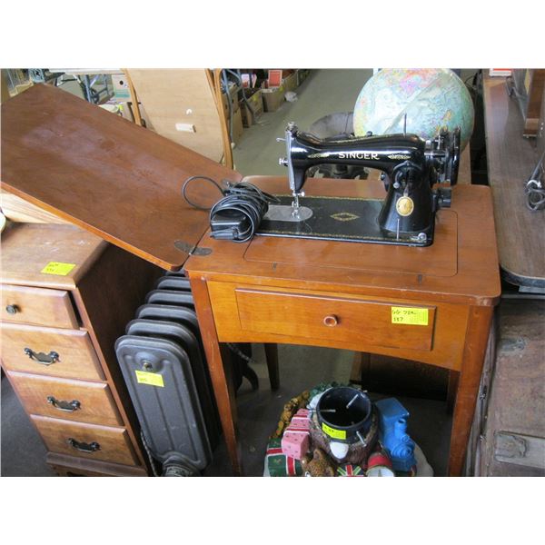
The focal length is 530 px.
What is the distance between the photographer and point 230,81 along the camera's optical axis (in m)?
4.28

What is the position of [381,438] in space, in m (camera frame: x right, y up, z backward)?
(0.32, -0.49, -1.57)

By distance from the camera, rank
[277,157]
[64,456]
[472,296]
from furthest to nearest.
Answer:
[277,157], [64,456], [472,296]

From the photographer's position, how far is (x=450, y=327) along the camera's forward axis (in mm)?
1090

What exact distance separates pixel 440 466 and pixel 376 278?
90 centimetres

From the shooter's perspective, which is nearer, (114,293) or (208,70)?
(114,293)

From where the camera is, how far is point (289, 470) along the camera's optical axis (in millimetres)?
1568

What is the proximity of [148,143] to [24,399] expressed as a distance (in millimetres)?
837

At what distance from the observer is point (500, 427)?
1065 mm

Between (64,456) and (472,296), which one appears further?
(64,456)

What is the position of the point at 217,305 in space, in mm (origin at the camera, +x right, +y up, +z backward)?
(-126, -76, -1219)

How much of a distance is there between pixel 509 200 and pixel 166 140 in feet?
3.27

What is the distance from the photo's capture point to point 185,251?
48.7 inches

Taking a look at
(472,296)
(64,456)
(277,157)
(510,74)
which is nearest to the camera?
(472,296)

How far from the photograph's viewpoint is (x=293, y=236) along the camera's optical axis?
124 cm

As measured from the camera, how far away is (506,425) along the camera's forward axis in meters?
1.06

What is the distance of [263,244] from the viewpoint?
4.02 ft

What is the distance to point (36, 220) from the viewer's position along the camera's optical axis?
143 centimetres

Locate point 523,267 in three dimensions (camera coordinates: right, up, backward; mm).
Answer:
(537, 11, -1134)

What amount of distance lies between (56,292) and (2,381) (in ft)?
3.62

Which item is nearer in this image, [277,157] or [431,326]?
[431,326]

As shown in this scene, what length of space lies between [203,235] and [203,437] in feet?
2.02

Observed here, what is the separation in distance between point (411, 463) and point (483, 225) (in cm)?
75
